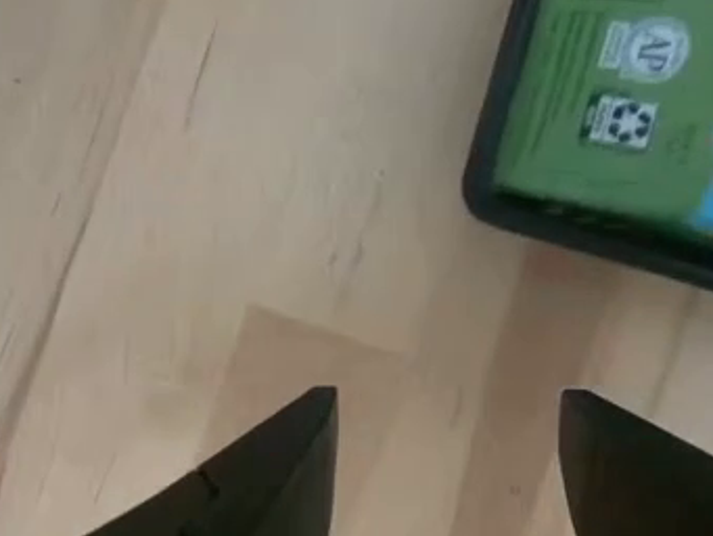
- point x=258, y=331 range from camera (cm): 18.2
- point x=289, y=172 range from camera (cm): 18.2
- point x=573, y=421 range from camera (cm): 9.7
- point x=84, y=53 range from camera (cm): 18.0
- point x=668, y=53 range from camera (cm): 12.2
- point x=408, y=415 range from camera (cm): 18.3
